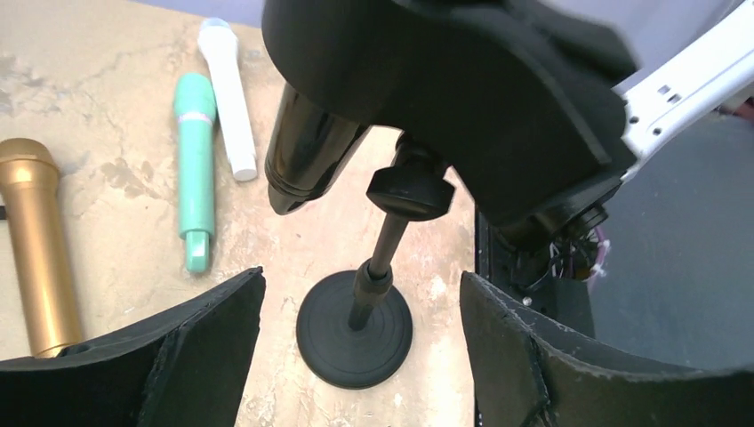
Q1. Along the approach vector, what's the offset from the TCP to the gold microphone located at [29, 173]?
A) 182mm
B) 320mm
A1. A)

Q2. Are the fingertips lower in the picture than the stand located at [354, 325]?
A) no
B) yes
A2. A)

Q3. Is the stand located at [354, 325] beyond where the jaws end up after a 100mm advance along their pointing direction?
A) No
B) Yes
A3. A)

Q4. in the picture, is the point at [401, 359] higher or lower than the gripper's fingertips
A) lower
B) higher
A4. A)

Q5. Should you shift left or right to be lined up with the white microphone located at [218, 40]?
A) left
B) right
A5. A)

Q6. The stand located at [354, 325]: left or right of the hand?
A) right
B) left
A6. B)

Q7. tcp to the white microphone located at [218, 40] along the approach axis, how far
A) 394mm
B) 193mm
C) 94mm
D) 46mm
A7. A)

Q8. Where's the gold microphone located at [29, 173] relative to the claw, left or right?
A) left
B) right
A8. A)

